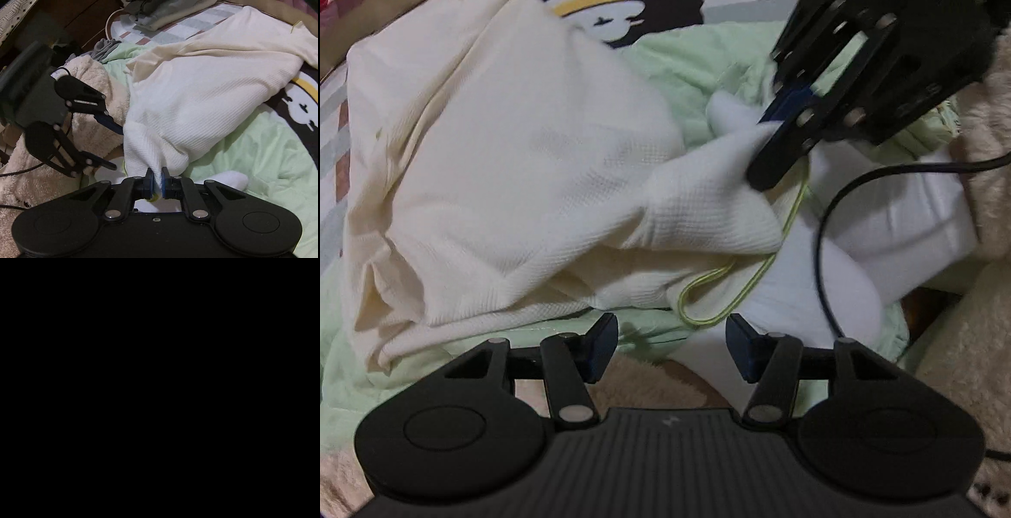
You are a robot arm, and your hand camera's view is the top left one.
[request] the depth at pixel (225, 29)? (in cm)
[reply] Approximately 30.4 centimetres.
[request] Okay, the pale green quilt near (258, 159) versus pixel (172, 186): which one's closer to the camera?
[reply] Looks like pixel (172, 186).
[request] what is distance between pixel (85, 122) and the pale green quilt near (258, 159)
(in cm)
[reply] Somewhere around 28.8 centimetres.
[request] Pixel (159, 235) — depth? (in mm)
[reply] About 46 millimetres.
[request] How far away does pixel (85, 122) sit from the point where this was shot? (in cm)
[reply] It's about 25.6 centimetres away.
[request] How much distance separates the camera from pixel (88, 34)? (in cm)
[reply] It's 69.2 centimetres away.
